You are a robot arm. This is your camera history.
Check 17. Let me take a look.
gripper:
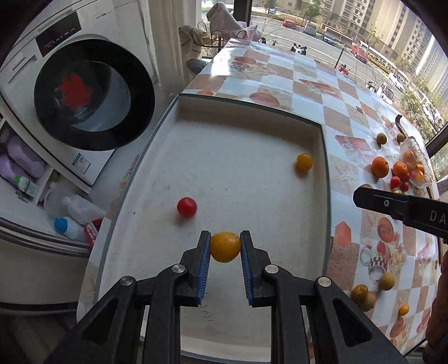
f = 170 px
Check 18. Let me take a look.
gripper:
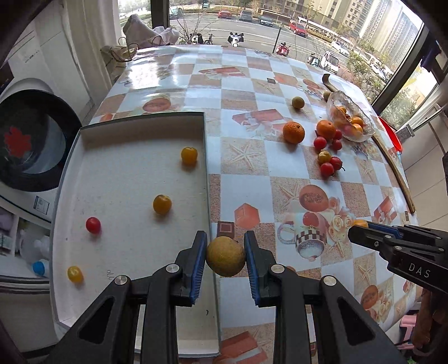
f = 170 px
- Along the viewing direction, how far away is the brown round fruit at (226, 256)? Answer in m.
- 0.099 metres.
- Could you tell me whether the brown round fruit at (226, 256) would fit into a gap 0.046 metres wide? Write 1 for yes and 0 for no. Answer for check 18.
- 1
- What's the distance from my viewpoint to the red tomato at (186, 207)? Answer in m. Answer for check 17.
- 0.165 metres.
